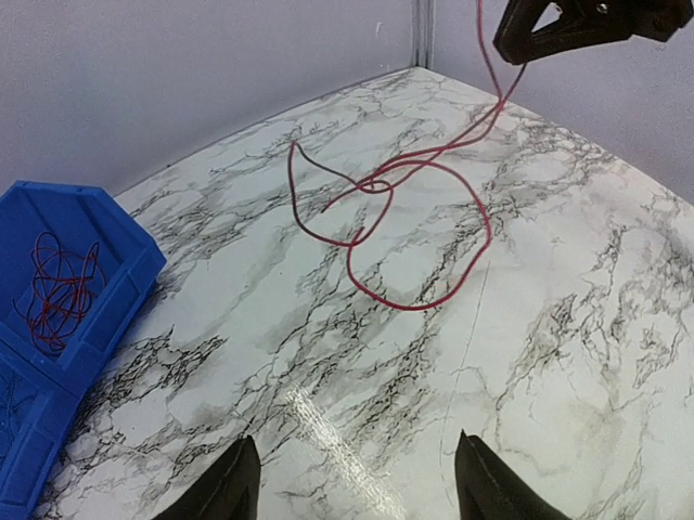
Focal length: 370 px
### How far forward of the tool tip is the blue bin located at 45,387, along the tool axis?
7.7 cm

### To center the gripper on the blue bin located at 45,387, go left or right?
Left

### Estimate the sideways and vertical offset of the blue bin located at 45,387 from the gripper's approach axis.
23.1 cm to the left / 7.5 cm down

